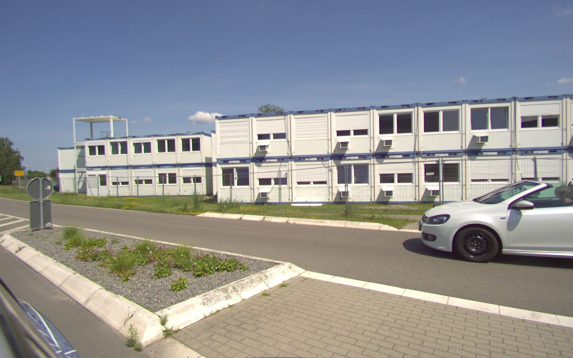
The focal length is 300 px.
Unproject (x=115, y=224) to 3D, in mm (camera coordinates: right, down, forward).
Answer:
(-5777, 1556, 10334)

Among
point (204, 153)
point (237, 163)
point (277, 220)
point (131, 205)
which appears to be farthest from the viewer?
point (204, 153)

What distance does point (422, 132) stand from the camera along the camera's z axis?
55.2ft

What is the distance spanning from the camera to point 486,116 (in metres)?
18.8

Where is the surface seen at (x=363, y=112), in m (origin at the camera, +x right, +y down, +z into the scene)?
(4.75, -3.72, 17.42)

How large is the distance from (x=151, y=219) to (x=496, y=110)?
1957 cm

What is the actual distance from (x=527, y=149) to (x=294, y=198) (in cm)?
1287

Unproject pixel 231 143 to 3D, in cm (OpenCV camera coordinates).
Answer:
(-320, -215, 1895)

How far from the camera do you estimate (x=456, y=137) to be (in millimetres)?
16529

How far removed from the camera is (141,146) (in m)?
27.5

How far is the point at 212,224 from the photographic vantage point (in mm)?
9624

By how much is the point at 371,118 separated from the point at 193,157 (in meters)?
16.2

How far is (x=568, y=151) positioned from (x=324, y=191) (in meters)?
12.8

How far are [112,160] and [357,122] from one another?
2323 cm

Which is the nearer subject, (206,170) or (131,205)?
(131,205)

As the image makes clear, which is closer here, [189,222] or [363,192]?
[189,222]

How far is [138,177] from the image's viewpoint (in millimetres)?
27757

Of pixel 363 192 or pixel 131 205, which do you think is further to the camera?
pixel 363 192

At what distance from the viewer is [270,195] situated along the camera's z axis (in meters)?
18.6

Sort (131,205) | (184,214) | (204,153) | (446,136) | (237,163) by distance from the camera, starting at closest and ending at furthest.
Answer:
(184,214) < (131,205) < (446,136) < (237,163) < (204,153)

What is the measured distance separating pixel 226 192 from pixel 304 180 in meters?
5.06

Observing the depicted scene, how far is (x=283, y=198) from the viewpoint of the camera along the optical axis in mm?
18422

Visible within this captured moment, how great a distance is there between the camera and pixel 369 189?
1746 centimetres
